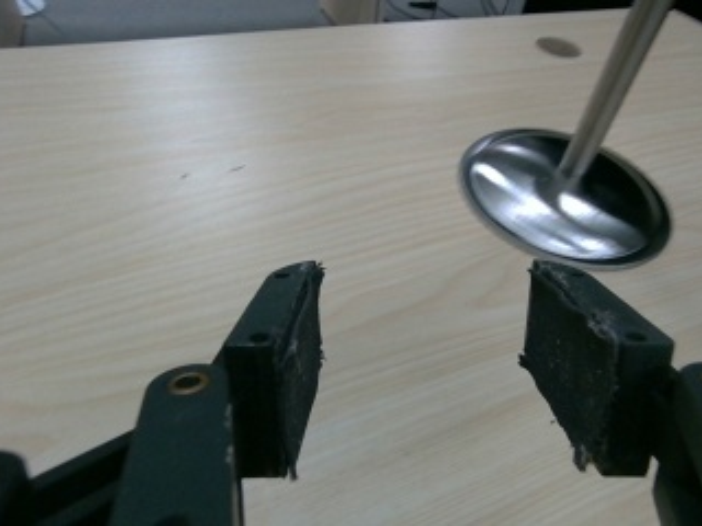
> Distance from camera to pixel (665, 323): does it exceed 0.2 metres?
Yes
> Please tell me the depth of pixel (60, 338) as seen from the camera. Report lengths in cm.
Approx. 21.6 centimetres
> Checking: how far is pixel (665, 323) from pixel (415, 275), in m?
Approx. 0.142 metres
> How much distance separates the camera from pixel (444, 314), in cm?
Approx. 24.3 centimetres
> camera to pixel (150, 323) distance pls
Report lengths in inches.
Approx. 8.8 inches
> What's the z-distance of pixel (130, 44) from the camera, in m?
Approx. 0.399 metres
